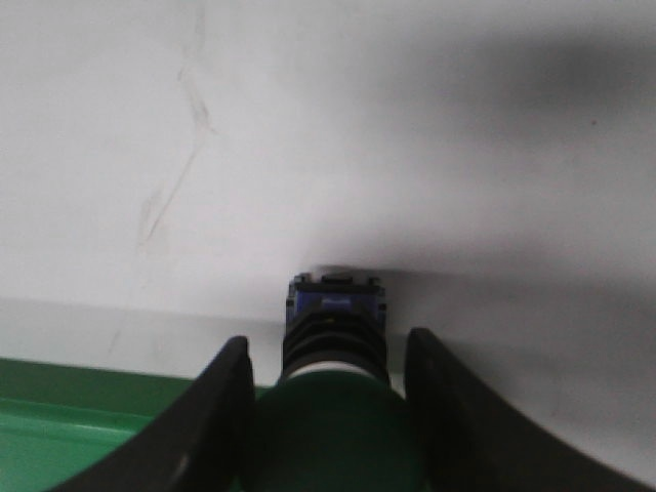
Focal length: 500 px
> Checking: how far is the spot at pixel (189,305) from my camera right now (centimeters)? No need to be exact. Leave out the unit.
18
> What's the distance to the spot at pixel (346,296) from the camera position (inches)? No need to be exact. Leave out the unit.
6
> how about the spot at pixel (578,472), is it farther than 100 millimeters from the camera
No
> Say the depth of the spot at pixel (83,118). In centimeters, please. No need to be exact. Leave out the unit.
17
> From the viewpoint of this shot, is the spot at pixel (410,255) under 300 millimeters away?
Yes
